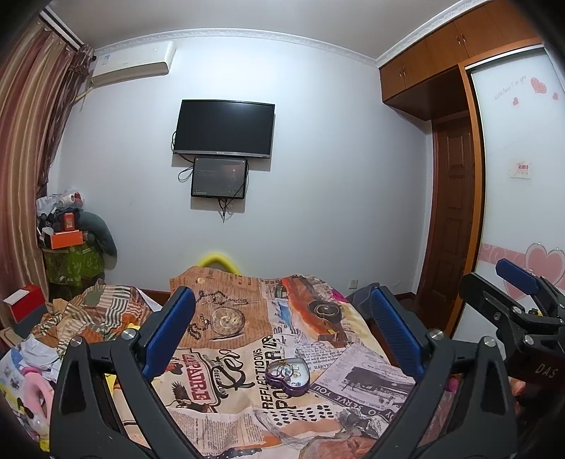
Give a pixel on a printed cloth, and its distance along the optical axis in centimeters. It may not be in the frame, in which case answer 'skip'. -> (247, 406), 30 centimetres
